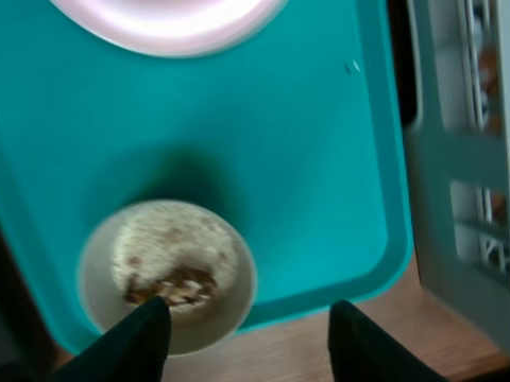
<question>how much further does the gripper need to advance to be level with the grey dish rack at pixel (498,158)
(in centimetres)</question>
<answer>approximately 10.6 cm</answer>
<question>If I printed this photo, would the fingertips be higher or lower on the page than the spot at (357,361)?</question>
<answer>higher</answer>
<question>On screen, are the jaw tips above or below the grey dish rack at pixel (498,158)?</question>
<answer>below</answer>
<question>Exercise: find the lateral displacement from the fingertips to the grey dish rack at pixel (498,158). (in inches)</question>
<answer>5.4 in right</answer>
